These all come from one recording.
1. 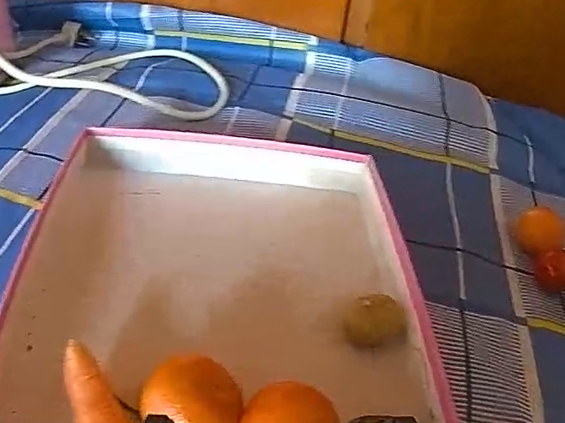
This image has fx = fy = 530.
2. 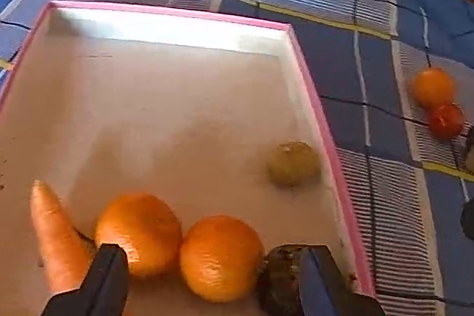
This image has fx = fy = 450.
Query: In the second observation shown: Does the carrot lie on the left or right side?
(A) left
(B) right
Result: A
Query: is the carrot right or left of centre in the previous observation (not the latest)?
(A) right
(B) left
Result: B
